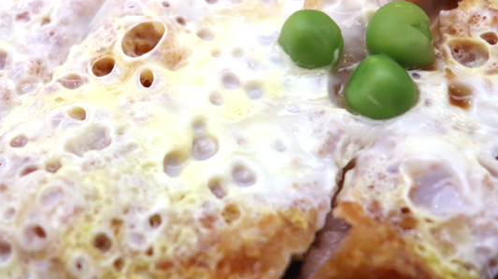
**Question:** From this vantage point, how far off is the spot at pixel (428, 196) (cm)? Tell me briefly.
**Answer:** Estimated at 12.6 centimeters.

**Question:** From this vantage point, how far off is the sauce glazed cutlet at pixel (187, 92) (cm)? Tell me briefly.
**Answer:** Estimated at 13.4 centimeters.

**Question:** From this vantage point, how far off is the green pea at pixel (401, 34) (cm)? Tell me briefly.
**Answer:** Estimated at 13.6 centimeters.

